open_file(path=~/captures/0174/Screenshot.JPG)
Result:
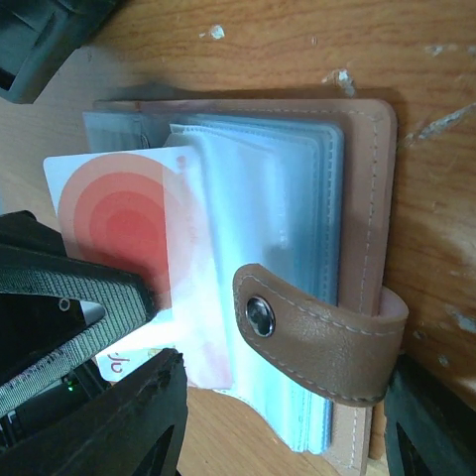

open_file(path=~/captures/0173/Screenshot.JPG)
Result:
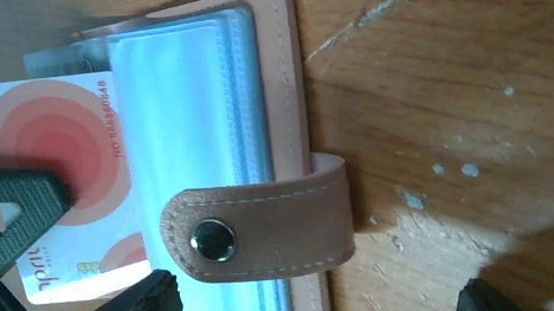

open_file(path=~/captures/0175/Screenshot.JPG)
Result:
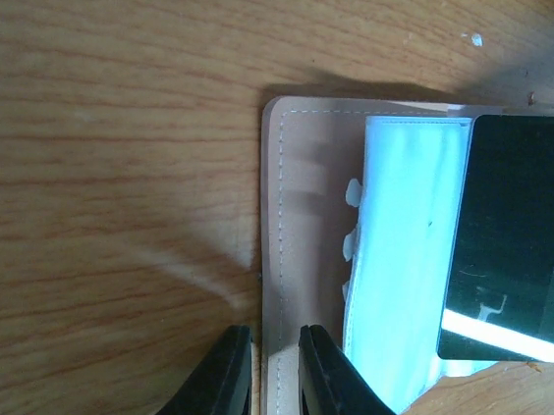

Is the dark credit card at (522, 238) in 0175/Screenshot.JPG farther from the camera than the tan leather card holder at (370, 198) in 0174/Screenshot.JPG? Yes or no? yes
